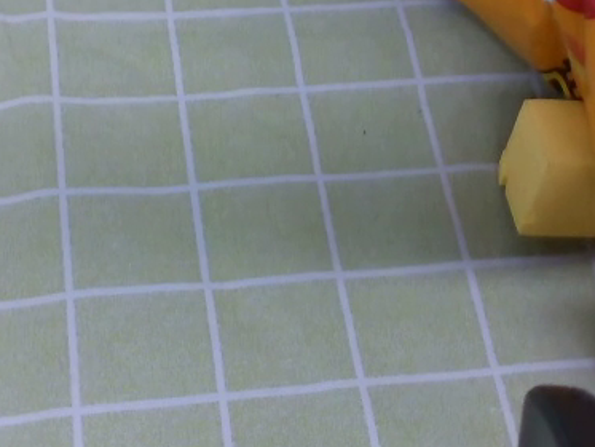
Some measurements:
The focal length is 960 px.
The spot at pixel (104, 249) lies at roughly 34.5cm from the camera.
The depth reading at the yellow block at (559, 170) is 34.5cm.
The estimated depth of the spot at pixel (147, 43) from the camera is 38.9cm.
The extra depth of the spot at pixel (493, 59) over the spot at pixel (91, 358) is 8.5cm.
